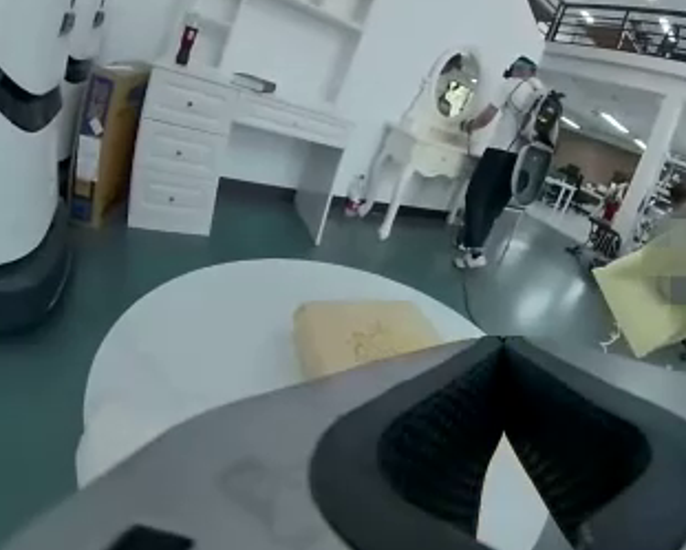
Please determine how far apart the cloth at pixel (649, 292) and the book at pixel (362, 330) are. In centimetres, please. 30.1 cm.
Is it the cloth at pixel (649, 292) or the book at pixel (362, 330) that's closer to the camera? The cloth.
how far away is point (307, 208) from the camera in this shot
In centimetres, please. 224.2 cm.
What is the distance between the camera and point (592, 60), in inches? 128.3 in.
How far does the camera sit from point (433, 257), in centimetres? 236.4 cm.
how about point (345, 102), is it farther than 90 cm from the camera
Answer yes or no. Yes.
